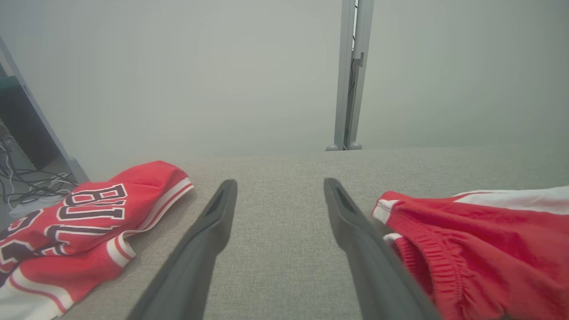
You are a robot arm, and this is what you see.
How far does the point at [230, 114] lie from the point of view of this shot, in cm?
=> I'd say 66.1 cm.
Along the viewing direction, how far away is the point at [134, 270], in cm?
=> Its depth is about 21.7 cm.
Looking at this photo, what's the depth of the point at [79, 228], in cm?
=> 18.9 cm from the camera.
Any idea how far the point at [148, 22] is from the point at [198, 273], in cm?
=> About 70.2 cm, straight-line.
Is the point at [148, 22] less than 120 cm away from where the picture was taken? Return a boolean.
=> True
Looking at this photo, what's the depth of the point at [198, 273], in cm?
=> I'd estimate 6.3 cm.
